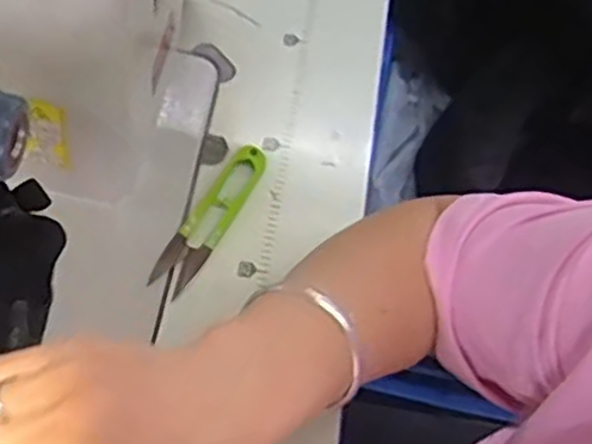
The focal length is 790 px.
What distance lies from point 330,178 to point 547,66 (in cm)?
32.5

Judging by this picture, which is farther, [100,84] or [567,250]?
[100,84]

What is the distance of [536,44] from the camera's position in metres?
0.753

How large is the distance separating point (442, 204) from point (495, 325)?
0.086 metres

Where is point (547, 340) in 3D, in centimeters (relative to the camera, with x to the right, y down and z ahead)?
(10.4, 5.0, 34.5)

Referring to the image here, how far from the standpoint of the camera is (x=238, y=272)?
497mm

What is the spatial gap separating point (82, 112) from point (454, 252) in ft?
0.696

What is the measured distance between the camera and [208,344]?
310mm

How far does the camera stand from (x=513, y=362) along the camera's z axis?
36.9 cm

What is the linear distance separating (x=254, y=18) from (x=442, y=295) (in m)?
0.310

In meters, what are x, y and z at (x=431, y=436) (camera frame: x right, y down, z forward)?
(0.097, 0.154, 0.585)

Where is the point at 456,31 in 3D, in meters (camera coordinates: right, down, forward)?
(0.149, -0.178, 0.769)

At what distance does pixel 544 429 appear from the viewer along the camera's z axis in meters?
0.353

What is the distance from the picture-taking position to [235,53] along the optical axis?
1.941 feet

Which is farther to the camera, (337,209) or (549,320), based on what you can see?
(337,209)

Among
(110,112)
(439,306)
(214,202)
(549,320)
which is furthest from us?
(214,202)

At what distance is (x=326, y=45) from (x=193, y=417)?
39.4 centimetres

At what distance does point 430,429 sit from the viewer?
583 mm

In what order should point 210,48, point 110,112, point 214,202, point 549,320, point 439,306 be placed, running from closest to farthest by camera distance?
point 549,320, point 439,306, point 110,112, point 214,202, point 210,48

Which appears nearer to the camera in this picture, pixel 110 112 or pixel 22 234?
pixel 22 234

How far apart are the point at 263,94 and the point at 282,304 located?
10.11 inches

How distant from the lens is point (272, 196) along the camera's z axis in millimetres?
529

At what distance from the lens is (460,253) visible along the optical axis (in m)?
0.391
